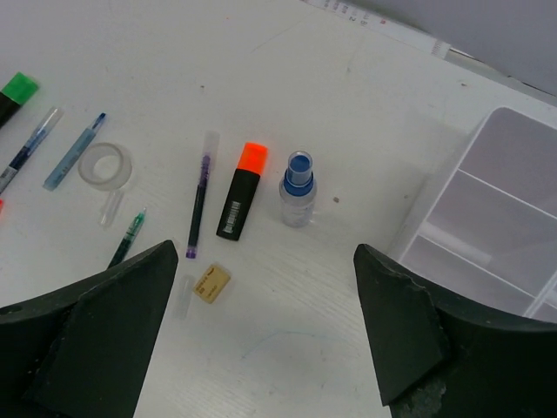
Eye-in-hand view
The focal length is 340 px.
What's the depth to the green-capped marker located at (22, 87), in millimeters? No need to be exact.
Close to 399 mm.
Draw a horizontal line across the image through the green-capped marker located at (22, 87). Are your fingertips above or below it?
The fingertips appear below the green-capped marker located at (22, 87) in the image.
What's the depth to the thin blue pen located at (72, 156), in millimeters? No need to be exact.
Close to 378 mm.
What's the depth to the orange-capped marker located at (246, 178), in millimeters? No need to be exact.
Close to 355 mm.
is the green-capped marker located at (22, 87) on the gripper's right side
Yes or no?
No
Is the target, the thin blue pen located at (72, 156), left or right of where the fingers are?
For the thin blue pen located at (72, 156), it's left.
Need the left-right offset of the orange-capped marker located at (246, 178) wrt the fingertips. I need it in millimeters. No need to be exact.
28 mm to the left or so.
